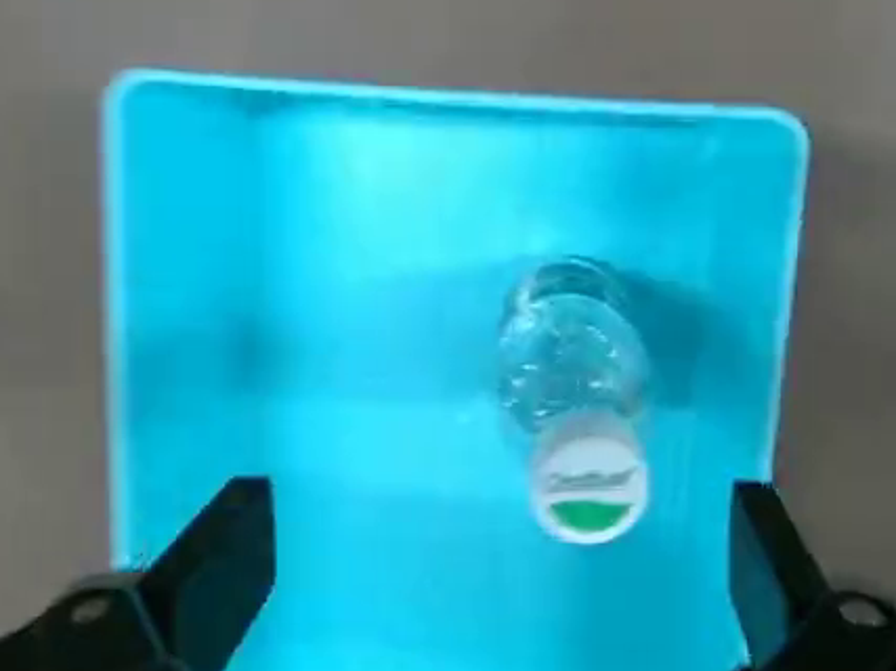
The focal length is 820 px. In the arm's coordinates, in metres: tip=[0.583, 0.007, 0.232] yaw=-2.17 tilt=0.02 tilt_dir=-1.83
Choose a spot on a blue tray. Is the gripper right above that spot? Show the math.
Blue tray: at (320, 242)
Going straight down, the gripper lands at: (530, 295)
Offset right in the image ≈ -0.099 m
Offset up in the image ≈ 0.018 m
Image right, in the arm's axes = (cos(yaw), sin(yaw)) = (cos(-2.17), sin(-2.17)) = (-0.564, -0.826)
Image up, in the arm's axes = (-sin(yaw), cos(yaw)) = (0.826, -0.564)
Move = offset right × image right + offset up × image up = -0.099 × (-0.564, -0.826) + 0.018 × (0.826, -0.564) = (0.071, 0.072) m
Target = tip + move = (0.583, 0.007) + (0.071, 0.072) = (0.654, 0.079) m
Length of the move = √(0.071² + 0.072²) = 0.101 m
Lined up (within 0.02 m)? 0.101 ≥ 0.02, so no
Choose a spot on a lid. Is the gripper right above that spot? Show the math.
Lid: at (590, 470)
Going straight down, the gripper lands at: (530, 295)
Offset right in the image ≈ 0.019 m
Offset up in the image ≈ -0.019 m
Image right, in the arm's axes = (cos(yaw), sin(yaw)) = (cos(-2.17), sin(-2.17)) = (-0.564, -0.826)
Image up, in the arm's axes = (-sin(yaw), cos(yaw)) = (0.826, -0.564)
Move = offset right × image right + offset up × image up = 0.019 × (-0.564, -0.826) + (-0.019) × (0.826, -0.564) = (-0.026, -0.005) m
Target = tip + move = (0.583, 0.007) + (-0.026, -0.005) = (0.557, 0.002) m
Length of the move = √((-0.026)² + (-0.005)²) = 0.026 m
Lined up (within 0.02 m)? 0.026 ≥ 0.02, so no
